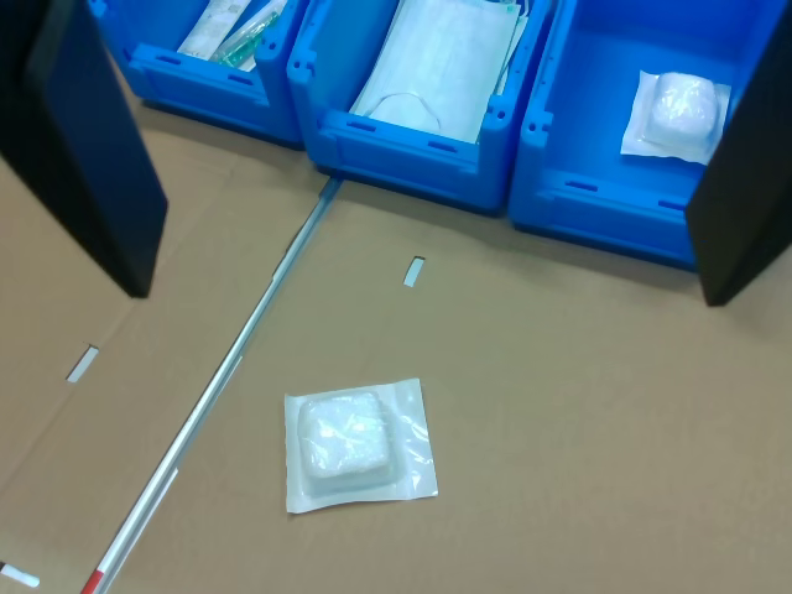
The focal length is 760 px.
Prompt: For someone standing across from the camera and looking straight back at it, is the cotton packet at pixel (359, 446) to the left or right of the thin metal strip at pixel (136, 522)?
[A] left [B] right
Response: A

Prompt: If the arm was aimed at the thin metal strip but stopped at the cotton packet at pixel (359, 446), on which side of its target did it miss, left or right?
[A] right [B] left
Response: A

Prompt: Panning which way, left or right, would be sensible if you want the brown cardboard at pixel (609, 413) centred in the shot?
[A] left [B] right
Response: B

